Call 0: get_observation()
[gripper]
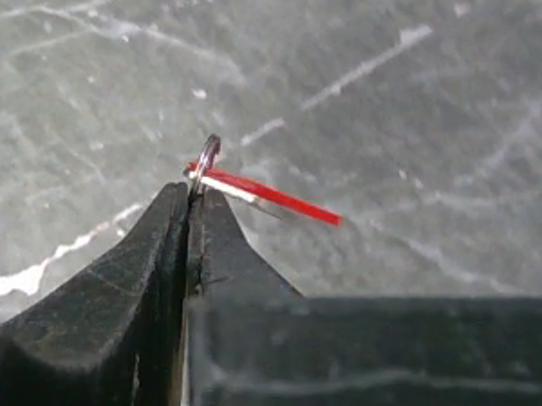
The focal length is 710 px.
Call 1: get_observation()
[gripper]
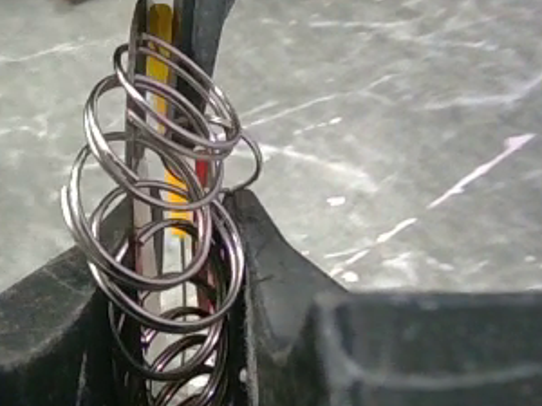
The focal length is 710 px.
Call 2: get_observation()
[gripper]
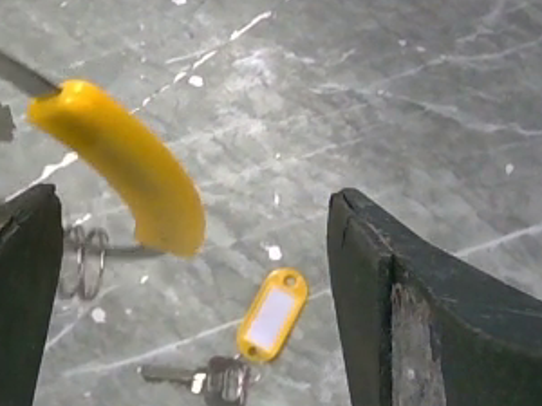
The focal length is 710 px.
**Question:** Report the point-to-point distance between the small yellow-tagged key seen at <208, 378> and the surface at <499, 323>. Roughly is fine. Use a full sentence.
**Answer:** The actual distance between the small yellow-tagged key seen at <208, 378> and the surface at <499, 323> is close to 29 centimeters.

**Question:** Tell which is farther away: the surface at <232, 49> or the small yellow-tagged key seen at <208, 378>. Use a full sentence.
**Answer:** Ranking the surface at <232, 49> and the small yellow-tagged key seen at <208, 378> by depth, the farther comes out as the surface at <232, 49>.

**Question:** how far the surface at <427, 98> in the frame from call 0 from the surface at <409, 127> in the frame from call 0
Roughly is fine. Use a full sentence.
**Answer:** The distance separating the surface at <427, 98> in the frame from call 0 and the surface at <409, 127> in the frame from call 0 is roughly 2 centimeters.

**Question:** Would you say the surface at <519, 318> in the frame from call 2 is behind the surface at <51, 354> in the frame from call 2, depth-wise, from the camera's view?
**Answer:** no

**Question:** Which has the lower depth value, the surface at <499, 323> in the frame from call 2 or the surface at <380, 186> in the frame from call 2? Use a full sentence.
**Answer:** Of the two, the surface at <499, 323> in the frame from call 2 and the surface at <380, 186> in the frame from call 2, the one nearest the camera is the surface at <499, 323> in the frame from call 2.

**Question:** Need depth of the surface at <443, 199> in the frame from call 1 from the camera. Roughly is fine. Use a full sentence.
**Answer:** The surface at <443, 199> in the frame from call 1 sits 53 centimeters from the camera.

